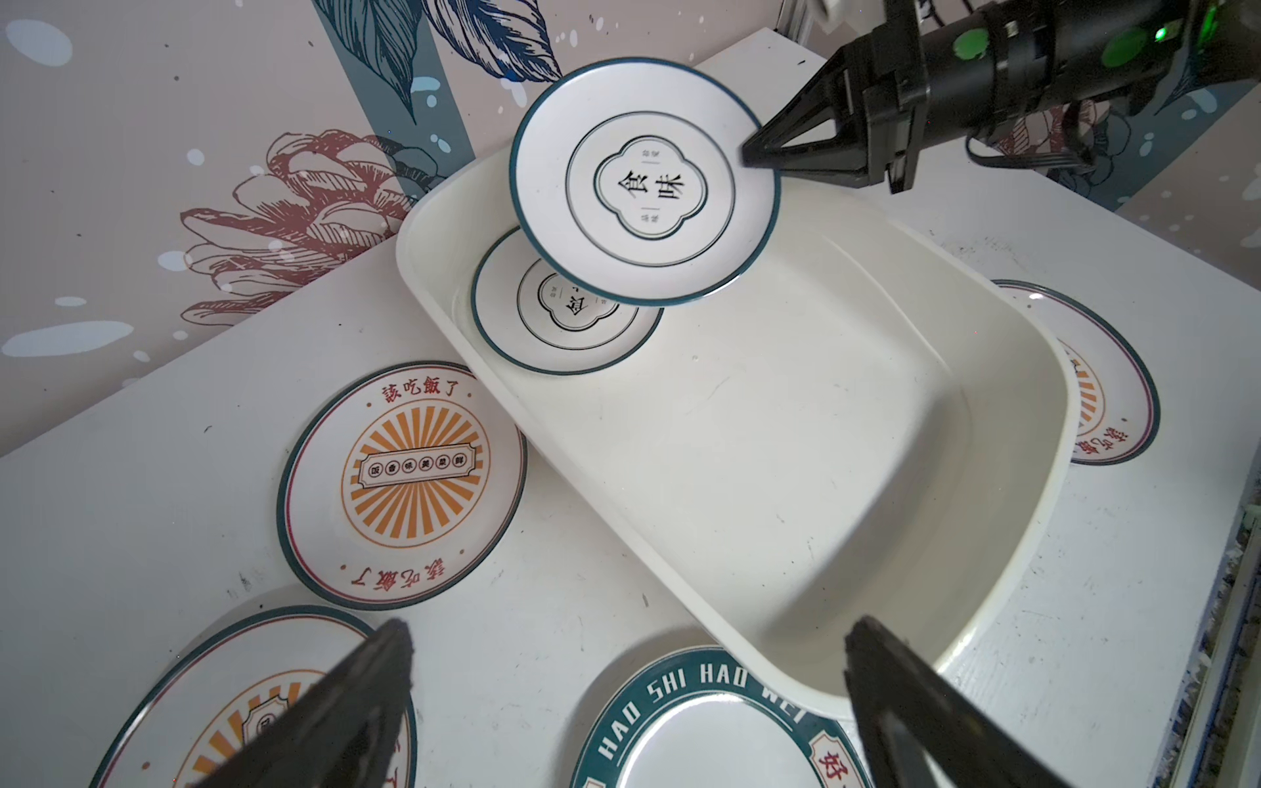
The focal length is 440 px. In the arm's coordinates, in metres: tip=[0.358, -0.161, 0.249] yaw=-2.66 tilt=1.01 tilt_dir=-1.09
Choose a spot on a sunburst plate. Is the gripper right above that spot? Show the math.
Sunburst plate: pixel (402, 484)
Going straight down, the gripper lands at: (620, 663)
Error right in the image ≈ -0.168 m
Error up in the image ≈ 0.113 m
Image right, in the arm's axes = (cos(yaw), sin(yaw)) = (cos(-2.66), sin(-2.66)) = (-0.886, -0.463)
Image up, in the arm's axes = (-sin(yaw), cos(yaw)) = (0.463, -0.886)
Move = error right × image right + error up × image up = -0.168 × (-0.886, -0.463) + 0.113 × (0.463, -0.886) = (0.201, -0.022) m
Goal = tip + move = (0.358, -0.161) + (0.201, -0.022) = (0.559, -0.183) m
Distance to move = √(0.201² + (-0.022)²) = 0.202 m
Lined up (within 0.02 m)? 0.202 ≥ 0.02, so no
